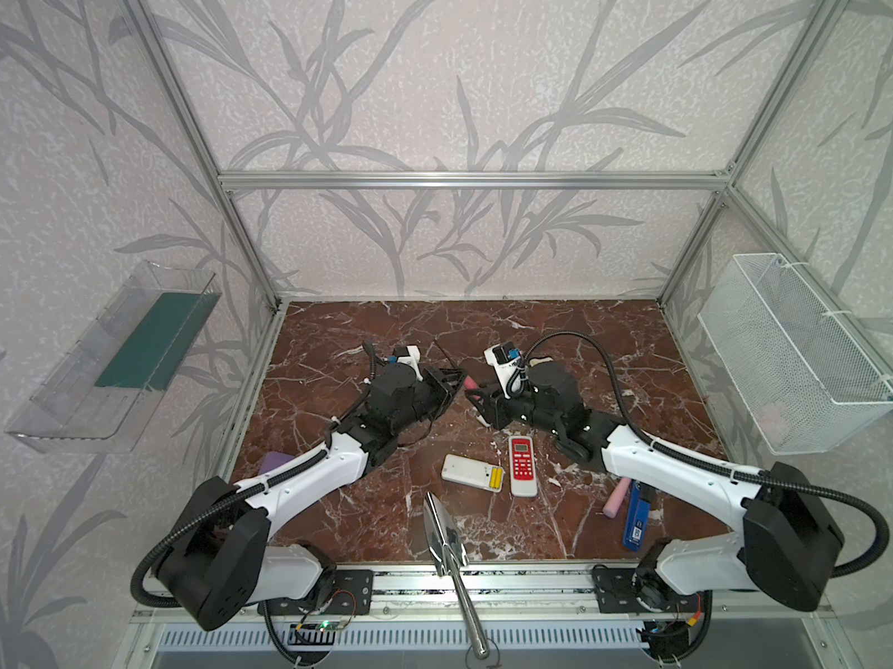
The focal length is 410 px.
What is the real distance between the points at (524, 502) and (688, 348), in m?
0.693
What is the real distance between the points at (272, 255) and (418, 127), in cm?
55.7
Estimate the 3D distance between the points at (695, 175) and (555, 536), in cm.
88.2
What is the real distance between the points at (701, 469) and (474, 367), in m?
0.653
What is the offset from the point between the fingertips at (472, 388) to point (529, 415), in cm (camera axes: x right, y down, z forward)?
9.1, 3.0, -10.9
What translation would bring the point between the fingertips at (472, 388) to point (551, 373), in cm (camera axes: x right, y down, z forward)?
11.2, -4.6, -17.5
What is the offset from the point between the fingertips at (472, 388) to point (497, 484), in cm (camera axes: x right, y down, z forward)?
5.8, 21.5, 7.7
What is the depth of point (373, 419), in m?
0.661
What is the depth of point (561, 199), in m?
1.046
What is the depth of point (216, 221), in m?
1.008
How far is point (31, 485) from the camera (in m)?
0.566
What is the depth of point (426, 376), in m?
0.735
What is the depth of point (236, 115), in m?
0.875
